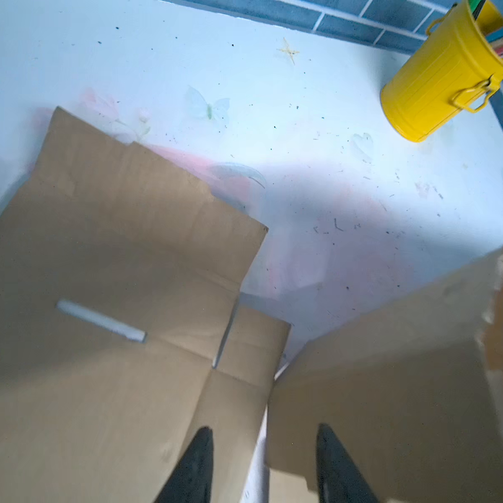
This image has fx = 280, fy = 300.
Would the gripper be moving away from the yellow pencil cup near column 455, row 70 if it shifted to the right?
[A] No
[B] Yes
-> A
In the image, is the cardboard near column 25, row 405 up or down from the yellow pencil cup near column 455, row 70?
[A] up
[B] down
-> B
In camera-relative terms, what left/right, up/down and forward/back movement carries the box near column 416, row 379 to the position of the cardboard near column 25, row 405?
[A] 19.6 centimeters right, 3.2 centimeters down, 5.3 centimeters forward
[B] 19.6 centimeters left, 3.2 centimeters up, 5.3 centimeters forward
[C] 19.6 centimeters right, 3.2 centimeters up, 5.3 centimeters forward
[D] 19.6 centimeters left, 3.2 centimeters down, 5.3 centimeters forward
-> D
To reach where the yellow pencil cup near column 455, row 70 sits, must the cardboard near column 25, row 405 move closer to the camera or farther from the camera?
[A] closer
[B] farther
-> B
